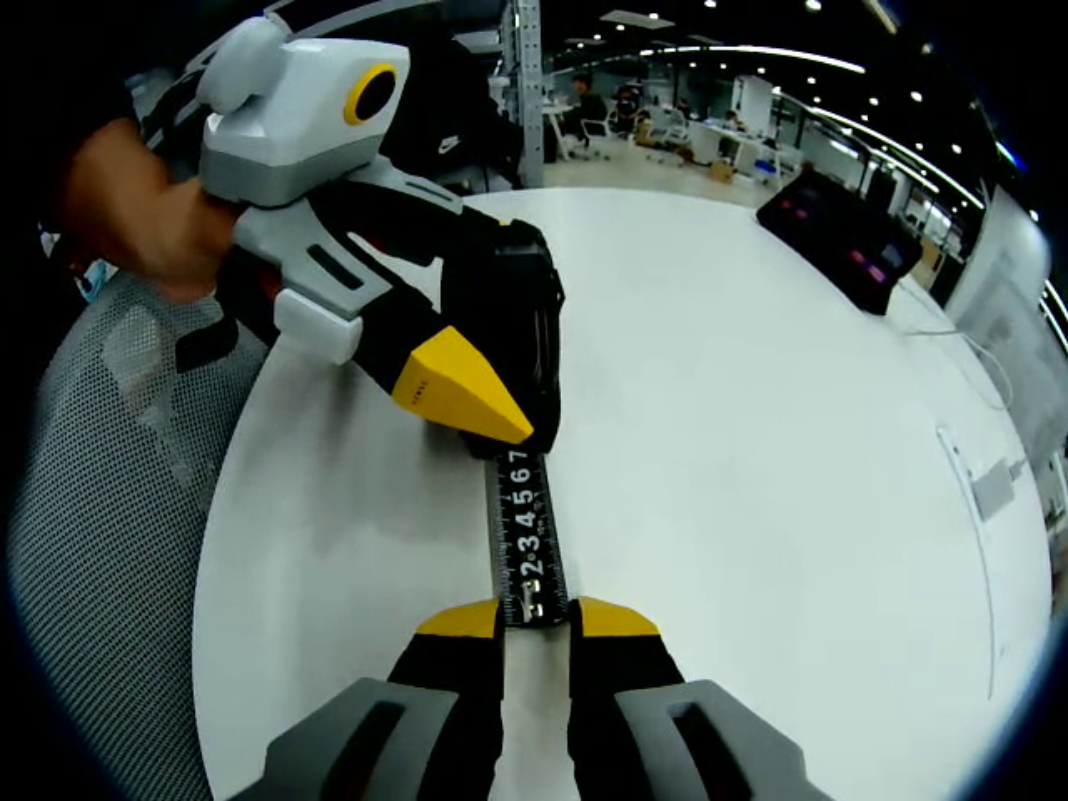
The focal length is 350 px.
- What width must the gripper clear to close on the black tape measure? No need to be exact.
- 1 inch
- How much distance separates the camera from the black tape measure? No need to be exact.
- 4 inches
